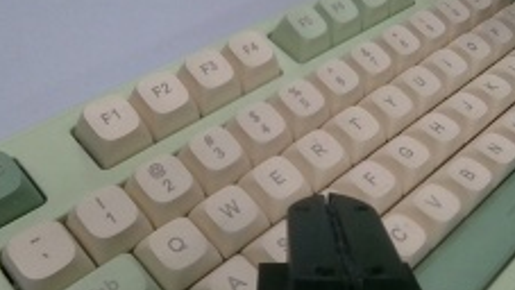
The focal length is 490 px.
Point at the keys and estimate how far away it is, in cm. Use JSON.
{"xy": [271, 150], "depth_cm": 16.0}
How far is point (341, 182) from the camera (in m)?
0.157
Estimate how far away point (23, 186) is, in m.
0.135
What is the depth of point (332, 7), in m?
0.198
